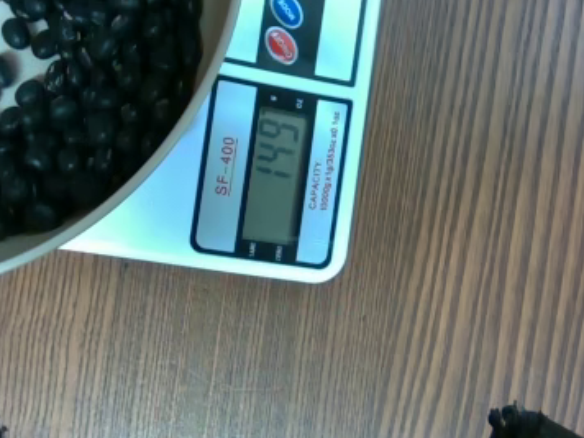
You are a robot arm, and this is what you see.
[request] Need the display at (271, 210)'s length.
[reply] 5.0cm
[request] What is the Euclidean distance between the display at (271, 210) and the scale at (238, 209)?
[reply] 1.3cm
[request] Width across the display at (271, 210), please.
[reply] 1.9cm
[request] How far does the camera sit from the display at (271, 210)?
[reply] 20.5cm
